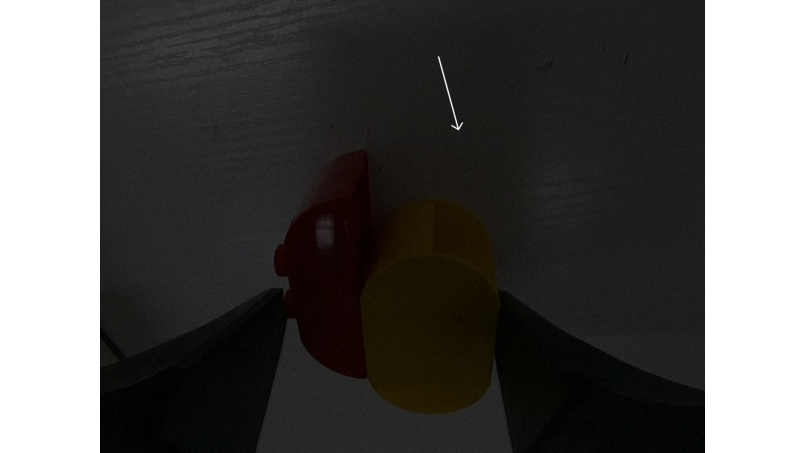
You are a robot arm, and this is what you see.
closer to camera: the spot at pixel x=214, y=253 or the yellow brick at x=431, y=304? yellow brick at x=431, y=304
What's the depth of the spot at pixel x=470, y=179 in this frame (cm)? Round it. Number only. 14
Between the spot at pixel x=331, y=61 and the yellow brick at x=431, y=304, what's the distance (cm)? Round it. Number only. 7
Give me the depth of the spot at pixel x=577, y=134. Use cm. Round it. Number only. 13
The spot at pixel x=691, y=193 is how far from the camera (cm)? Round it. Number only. 14
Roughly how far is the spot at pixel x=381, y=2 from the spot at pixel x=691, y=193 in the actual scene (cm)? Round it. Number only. 10
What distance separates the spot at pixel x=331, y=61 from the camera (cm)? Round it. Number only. 12
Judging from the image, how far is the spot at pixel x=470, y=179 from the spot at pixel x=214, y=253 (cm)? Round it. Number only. 9
